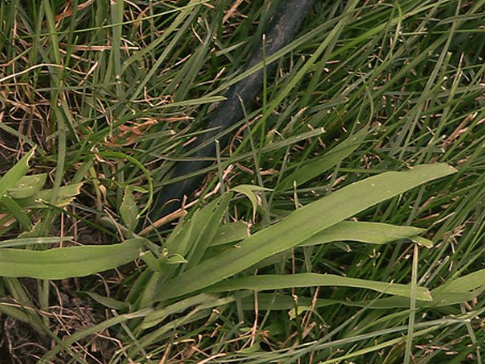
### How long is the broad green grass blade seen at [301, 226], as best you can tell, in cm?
10.5 centimetres

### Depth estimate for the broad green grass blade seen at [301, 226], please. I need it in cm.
41.9 centimetres

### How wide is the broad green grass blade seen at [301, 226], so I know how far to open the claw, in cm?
1.0 centimetres

